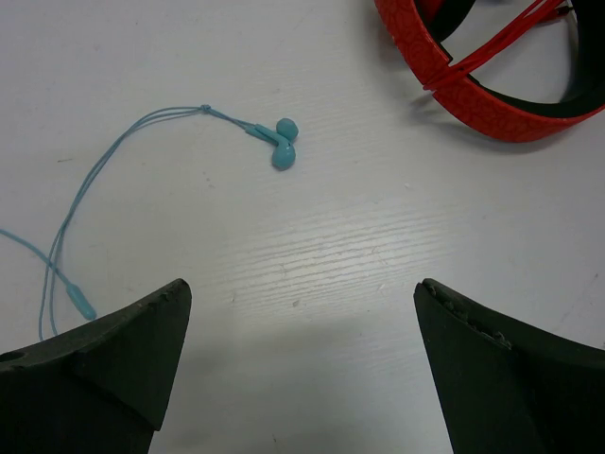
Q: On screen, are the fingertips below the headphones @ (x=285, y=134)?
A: yes
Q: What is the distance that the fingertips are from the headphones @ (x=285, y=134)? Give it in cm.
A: 12.8 cm
